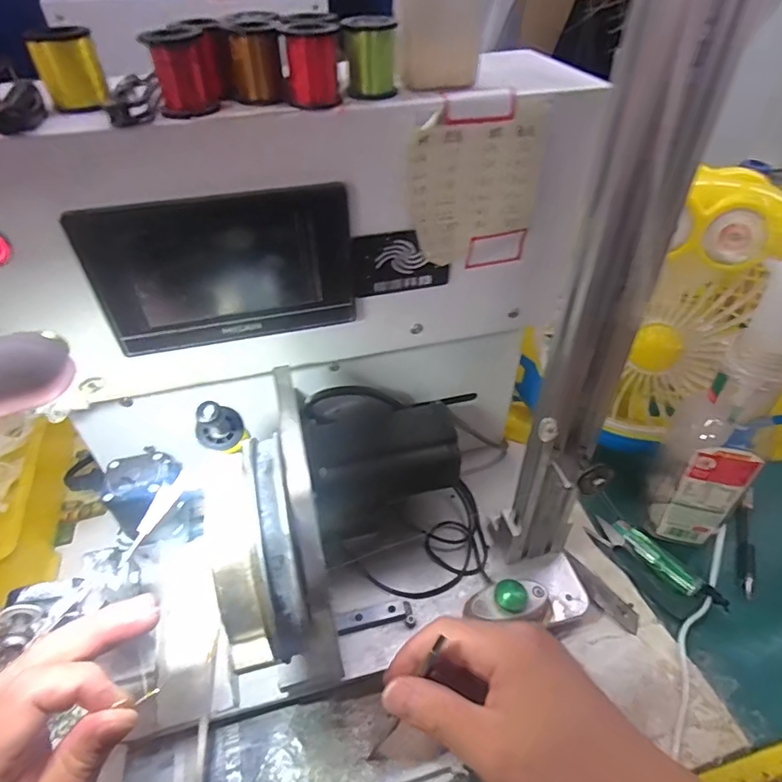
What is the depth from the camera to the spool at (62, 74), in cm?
23.1
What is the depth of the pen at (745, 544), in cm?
44.6
